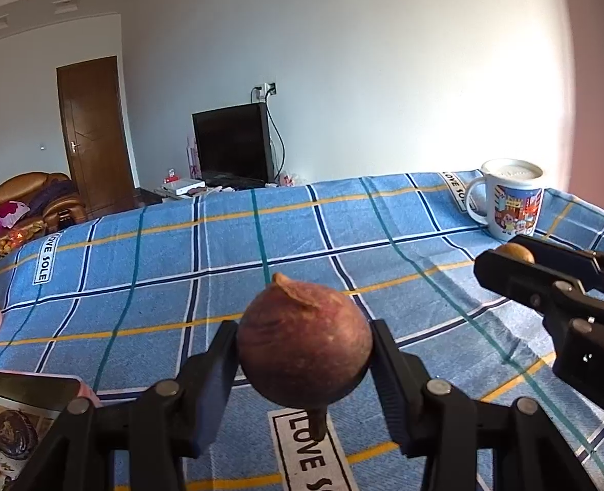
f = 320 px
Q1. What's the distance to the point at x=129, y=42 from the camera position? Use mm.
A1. 2840 millimetres.

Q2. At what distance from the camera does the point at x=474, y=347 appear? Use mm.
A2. 204 millimetres.

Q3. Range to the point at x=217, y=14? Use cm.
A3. 166.1 centimetres.

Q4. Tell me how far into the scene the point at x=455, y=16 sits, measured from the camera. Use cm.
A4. 81.7 centimetres.

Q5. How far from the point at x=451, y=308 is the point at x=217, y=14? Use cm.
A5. 227.5 centimetres.

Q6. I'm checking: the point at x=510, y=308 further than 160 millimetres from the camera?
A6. Yes.

